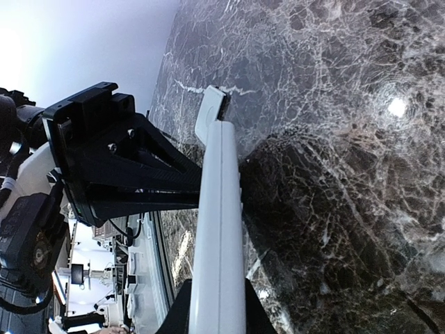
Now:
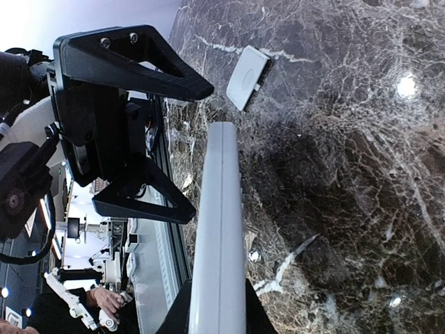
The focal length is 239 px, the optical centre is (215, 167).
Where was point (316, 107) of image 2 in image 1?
[259, 132]
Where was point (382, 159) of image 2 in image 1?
[312, 168]
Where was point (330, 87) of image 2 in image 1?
[269, 111]
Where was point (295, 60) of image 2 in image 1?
[244, 93]
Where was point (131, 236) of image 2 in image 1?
[129, 277]
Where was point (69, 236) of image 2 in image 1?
[73, 282]
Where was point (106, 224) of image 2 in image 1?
[110, 270]
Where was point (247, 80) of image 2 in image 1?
[209, 117]
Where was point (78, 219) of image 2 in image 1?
[81, 265]
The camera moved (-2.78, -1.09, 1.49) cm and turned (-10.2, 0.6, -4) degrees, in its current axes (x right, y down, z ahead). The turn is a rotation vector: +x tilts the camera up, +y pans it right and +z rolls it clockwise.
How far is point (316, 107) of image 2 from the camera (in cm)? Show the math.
In image 1: (259, 132)
Lens distortion: too large to triangulate
Depth ≈ 11.9 cm
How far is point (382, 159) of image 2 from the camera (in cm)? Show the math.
In image 1: (312, 168)
Lens distortion: too large to triangulate
Depth ≈ 8.3 cm
